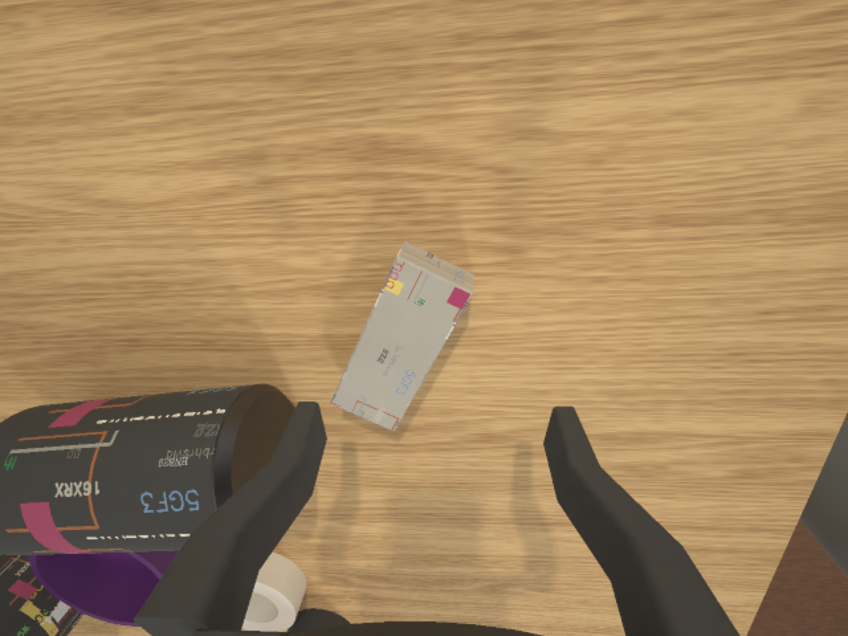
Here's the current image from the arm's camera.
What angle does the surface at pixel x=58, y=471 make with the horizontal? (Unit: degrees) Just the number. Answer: 44
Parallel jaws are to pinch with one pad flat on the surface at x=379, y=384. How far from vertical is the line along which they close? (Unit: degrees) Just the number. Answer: 0
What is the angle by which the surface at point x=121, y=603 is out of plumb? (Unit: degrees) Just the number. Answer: 0
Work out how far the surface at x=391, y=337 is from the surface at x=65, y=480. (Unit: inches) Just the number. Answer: 5.3
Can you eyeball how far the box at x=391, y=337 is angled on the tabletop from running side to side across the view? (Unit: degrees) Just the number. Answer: 65
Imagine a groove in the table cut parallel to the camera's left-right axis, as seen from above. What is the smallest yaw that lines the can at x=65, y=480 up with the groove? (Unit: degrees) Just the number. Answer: 10
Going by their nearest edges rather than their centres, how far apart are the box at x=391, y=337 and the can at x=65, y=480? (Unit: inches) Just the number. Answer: 1.0
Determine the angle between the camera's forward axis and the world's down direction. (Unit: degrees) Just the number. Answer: 26
